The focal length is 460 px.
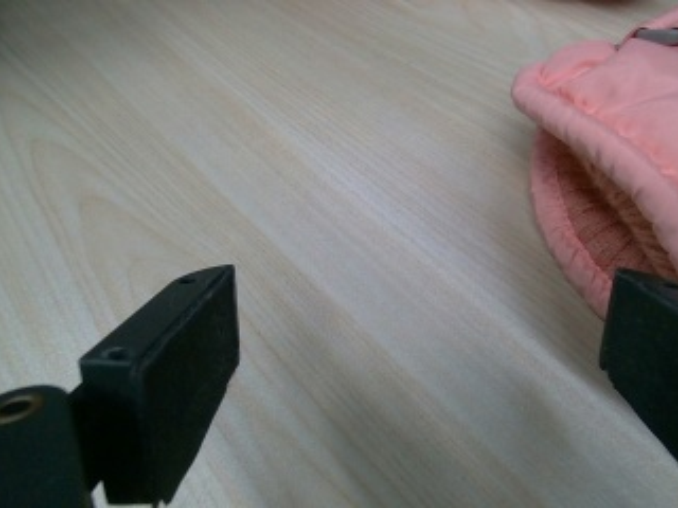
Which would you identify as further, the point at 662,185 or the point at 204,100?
the point at 204,100

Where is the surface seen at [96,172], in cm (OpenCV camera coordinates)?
(-9.0, -3.1, 17.9)

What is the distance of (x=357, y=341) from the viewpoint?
0.132 meters

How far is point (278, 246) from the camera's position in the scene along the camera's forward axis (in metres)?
0.152

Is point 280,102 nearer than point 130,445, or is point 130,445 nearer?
point 130,445

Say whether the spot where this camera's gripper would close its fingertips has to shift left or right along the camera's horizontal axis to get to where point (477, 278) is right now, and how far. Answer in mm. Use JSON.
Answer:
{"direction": "right", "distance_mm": 24}

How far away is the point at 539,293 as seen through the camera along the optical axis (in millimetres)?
131

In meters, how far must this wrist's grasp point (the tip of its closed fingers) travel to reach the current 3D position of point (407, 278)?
0.029

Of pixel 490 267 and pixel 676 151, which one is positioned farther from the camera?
pixel 490 267

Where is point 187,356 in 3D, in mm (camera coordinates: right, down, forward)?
(-23, 16, 73)

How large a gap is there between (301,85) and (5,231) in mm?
120

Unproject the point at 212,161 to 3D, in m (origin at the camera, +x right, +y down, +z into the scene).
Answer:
(-0.046, -0.034, 0.174)

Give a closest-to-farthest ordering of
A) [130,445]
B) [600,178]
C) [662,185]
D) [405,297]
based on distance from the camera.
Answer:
[130,445] < [662,185] < [600,178] < [405,297]

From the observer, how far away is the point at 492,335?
127 mm

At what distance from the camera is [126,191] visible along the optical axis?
0.172 meters

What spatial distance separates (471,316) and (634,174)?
5.7 cm

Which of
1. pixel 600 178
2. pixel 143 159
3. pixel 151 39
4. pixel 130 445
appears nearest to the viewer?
pixel 130 445

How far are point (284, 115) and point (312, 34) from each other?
4.9 cm

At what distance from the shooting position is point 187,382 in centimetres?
7.3

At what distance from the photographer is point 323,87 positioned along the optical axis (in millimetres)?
186

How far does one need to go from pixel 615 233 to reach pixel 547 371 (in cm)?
4.2

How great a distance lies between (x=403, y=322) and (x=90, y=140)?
5.67 inches

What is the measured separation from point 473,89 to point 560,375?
111mm

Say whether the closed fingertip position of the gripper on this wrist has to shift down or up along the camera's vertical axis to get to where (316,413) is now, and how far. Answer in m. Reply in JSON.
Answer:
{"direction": "down", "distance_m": 0.037}

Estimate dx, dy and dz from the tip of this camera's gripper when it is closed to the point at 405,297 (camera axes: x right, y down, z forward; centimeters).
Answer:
(0.3, 0.7, 2.5)

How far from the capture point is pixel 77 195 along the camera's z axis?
17.5cm

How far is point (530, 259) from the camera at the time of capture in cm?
13.7
